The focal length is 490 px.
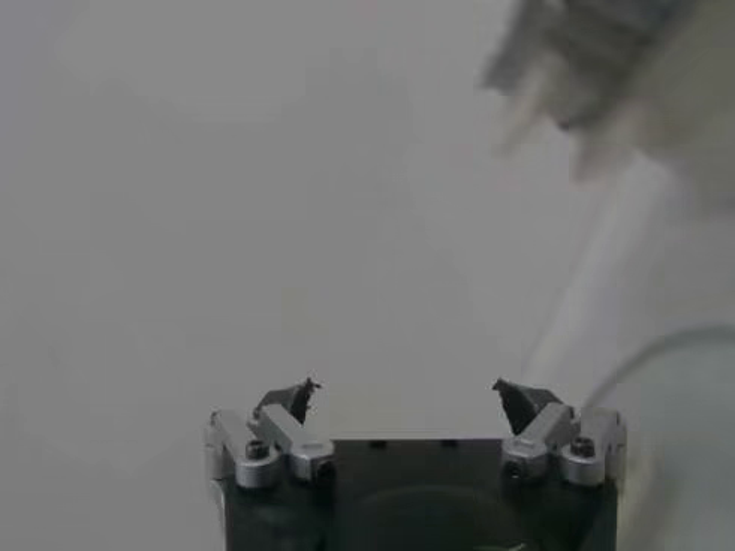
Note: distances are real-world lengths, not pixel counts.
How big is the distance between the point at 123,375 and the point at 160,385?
0.161ft

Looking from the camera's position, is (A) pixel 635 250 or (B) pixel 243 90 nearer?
(A) pixel 635 250

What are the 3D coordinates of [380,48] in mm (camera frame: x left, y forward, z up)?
(-18, 638, 294)

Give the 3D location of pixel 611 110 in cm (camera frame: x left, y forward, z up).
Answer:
(-17.3, 34.4, 11.7)

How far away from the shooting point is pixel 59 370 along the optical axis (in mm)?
634

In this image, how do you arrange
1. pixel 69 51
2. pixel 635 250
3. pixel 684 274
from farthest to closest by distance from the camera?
pixel 69 51 → pixel 635 250 → pixel 684 274

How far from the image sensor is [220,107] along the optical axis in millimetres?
629

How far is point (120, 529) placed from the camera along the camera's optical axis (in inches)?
25.63

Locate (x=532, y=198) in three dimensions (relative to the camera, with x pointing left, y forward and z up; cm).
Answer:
(-22.2, 65.9, 10.4)

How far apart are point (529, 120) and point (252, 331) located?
459mm

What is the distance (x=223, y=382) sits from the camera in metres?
0.65

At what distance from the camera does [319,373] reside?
2.144 feet

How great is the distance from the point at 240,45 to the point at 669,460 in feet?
2.06

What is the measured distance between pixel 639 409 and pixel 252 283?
18.22 inches

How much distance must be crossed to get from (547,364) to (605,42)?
0.34 meters

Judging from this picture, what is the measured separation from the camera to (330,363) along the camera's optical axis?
65.4cm

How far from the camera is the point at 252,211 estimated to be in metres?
0.64

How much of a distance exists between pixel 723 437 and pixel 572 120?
0.766ft

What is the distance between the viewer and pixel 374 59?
0.64 metres

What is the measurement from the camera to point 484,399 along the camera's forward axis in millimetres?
666

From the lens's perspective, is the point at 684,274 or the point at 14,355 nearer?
the point at 684,274

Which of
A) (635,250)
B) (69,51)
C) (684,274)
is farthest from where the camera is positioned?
(69,51)
